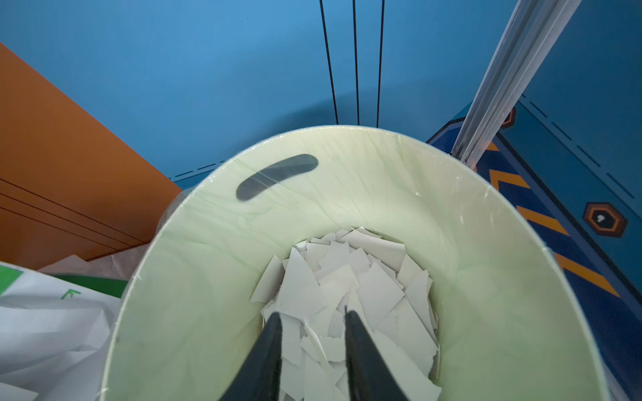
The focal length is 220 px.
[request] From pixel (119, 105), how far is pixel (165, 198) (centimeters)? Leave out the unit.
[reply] 20.0
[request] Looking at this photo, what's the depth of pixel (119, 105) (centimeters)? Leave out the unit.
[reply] 29.7
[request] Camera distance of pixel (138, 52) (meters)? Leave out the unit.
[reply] 0.257
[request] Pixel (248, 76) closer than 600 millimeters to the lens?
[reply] Yes
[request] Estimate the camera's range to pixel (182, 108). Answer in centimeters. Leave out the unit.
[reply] 31.8
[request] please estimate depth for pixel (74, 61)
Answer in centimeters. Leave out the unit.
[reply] 25.0
